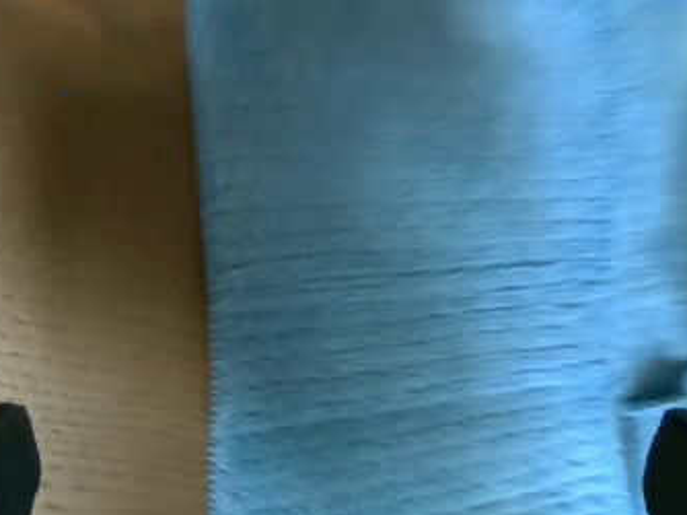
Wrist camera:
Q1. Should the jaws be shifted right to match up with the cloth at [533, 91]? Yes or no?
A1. yes

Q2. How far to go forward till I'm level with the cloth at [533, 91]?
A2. approx. 15.6 cm

